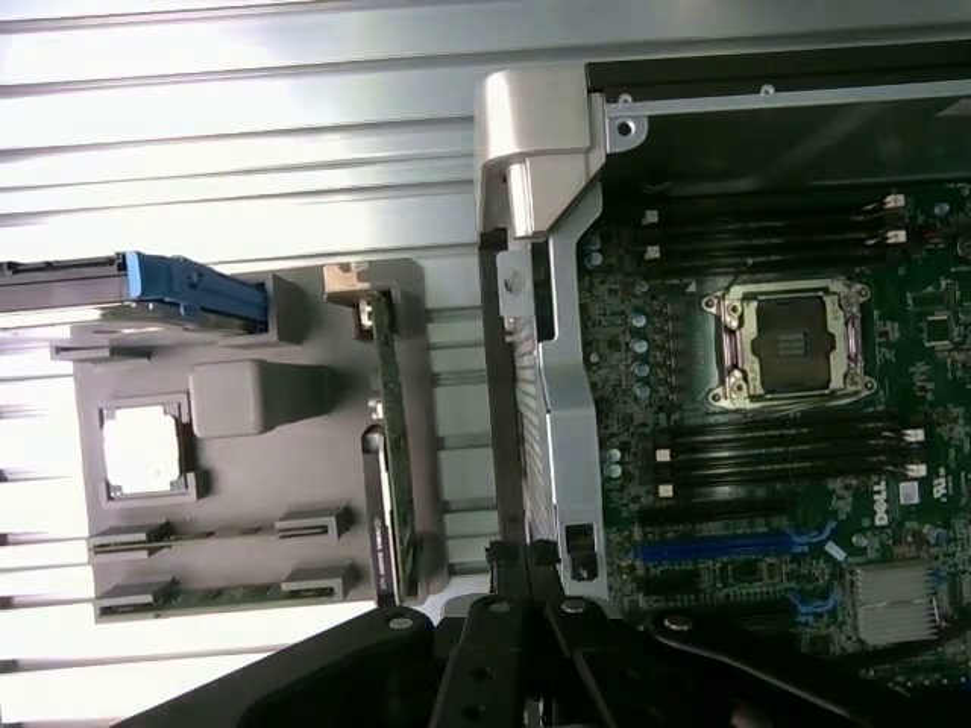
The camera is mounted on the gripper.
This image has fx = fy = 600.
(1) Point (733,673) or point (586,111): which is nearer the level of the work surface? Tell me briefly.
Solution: It's point (586,111).
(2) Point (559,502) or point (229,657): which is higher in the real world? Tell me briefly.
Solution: It's point (559,502).
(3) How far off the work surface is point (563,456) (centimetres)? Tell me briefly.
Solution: Its height is 16.6 cm.
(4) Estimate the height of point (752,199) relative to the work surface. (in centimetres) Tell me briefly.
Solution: Its height is 1.6 cm.
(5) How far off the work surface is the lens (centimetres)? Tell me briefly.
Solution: It's 37.0 cm up.
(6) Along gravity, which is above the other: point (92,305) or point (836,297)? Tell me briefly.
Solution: It's point (92,305).
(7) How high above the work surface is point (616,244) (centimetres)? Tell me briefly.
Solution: Its height is 1.6 cm.
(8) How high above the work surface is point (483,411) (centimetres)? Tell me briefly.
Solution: It's 0.0 cm up.
